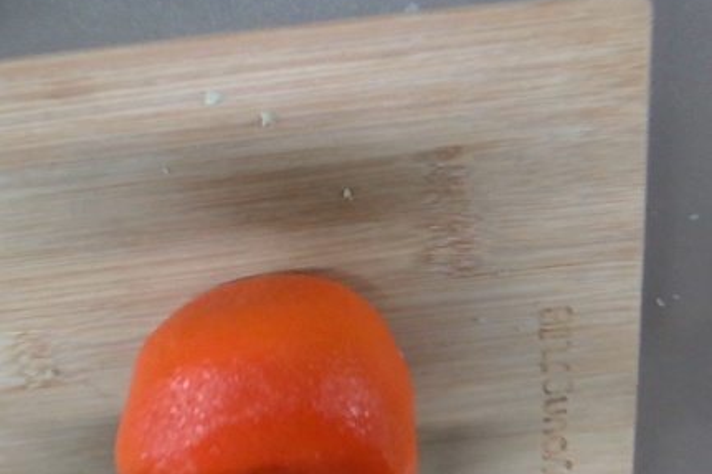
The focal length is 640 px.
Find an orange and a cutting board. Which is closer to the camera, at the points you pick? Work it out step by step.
Orange: pixel (270, 448), depth ≈ 13.2 cm
Cutting board: pixel (5, 217), depth ≈ 17.1 cm
Depths: 13.2 < 17.1
Answer: orange
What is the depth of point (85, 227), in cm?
17.3
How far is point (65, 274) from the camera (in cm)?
17.7
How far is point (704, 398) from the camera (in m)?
0.212
